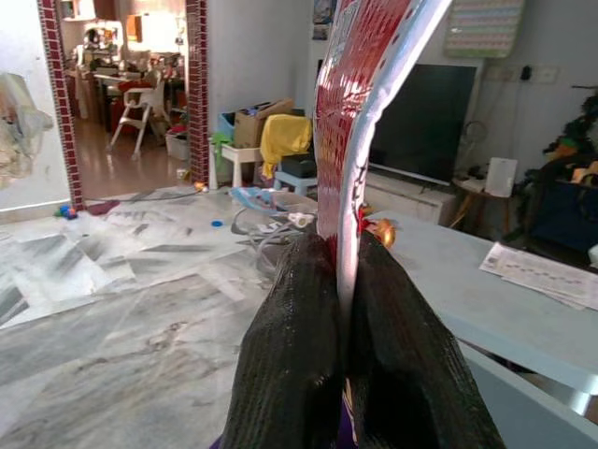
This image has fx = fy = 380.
- Would you say pixel x=459, y=277 sits under 200 centimeters away from the camera? (yes/no)
- Yes
- Given 200 centimeters, is pixel x=79, y=376 nearer the camera than that? (yes/no)
- Yes
- How much distance separates the camera from pixel x=142, y=380?
- Looks like 120.2 centimeters.
- If I drew a straight line from pixel x=459, y=277 to pixel x=79, y=376, how long would it be?
- Straight line: 118.5 centimeters.
